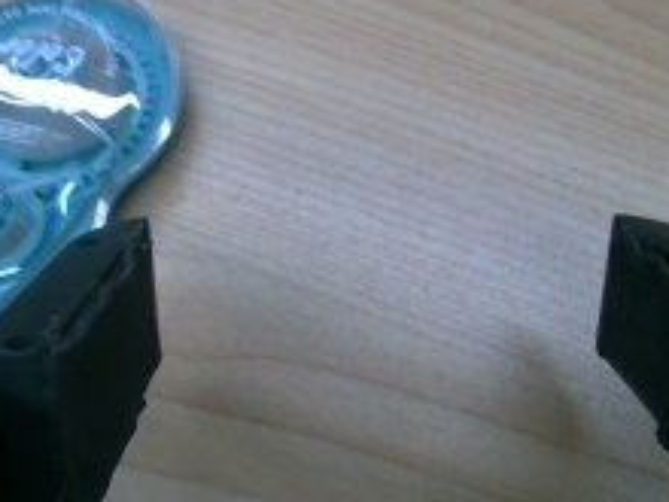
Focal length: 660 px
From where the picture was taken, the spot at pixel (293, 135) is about 13.7 cm away.
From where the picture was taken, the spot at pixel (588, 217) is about 13.3 cm away.
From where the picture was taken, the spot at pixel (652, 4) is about 15.2 cm away.
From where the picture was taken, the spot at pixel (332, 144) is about 13.7 cm away.
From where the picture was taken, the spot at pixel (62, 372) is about 6.4 cm away.
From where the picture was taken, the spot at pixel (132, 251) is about 8.6 cm away.
